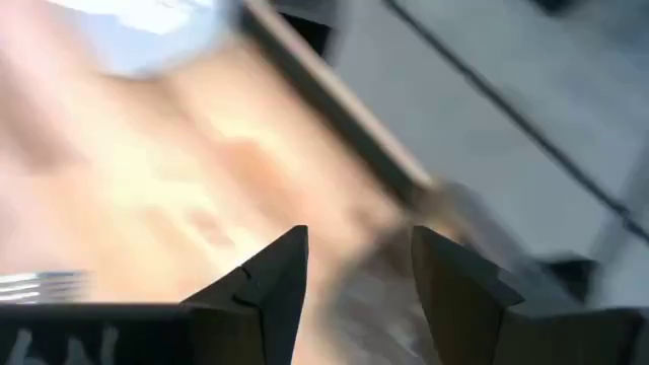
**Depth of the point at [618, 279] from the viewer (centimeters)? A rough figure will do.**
131 centimeters.

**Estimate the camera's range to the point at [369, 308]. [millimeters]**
264 millimeters.

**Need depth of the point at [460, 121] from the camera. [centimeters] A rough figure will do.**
147 centimeters.

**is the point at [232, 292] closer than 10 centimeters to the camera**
Yes.

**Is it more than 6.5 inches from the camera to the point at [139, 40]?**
Yes.

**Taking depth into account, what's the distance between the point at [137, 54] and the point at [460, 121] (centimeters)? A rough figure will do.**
142 centimeters.

